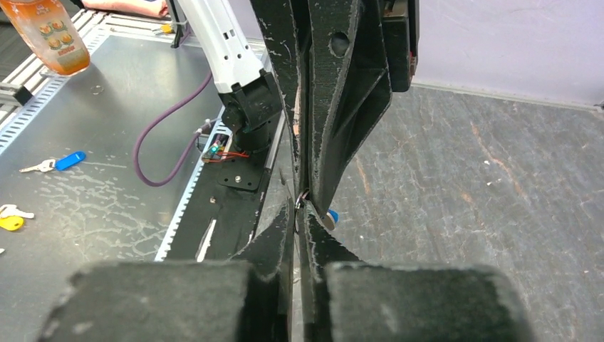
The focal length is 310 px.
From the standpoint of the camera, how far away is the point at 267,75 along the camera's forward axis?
0.441m

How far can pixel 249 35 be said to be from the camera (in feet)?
2.436

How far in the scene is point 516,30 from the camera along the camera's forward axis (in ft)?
2.012

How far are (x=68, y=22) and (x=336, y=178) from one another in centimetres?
67.8

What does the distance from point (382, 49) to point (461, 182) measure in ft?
1.524

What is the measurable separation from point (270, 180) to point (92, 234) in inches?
10.99

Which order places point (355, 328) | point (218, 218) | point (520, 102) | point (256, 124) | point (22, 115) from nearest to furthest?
point (355, 328) → point (256, 124) → point (218, 218) → point (22, 115) → point (520, 102)

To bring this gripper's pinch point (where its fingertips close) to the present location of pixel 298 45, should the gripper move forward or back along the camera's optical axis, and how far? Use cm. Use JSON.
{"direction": "back", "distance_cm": 1.9}

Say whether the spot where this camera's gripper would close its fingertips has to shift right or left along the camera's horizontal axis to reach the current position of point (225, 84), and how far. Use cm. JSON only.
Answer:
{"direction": "left", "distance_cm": 10.0}

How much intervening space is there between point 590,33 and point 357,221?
0.596 metres

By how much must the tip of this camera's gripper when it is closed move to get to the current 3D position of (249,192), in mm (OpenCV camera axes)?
(-82, 16, 356)

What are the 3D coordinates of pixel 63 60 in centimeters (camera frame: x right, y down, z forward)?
(-46.9, -22.0, 60.4)

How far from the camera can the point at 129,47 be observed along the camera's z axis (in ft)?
2.314

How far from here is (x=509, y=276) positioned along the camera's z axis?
44.6 cm

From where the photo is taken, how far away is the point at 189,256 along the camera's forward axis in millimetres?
442

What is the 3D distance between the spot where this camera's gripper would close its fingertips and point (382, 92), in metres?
0.079

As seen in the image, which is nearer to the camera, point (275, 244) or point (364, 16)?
point (275, 244)

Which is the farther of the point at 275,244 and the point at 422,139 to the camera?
the point at 422,139

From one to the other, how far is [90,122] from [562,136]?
913mm

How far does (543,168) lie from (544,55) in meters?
0.264

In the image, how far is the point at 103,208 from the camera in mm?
479

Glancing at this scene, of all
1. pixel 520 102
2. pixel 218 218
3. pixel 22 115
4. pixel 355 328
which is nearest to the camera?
pixel 355 328

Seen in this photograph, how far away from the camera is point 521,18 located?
595 mm

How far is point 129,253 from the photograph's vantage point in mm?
442

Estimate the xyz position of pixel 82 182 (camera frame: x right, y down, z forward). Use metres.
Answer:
(-0.358, 0.016, 0.503)

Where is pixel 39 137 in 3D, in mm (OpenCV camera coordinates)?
(-471, -63, 551)

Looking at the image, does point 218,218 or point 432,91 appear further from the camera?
point 432,91
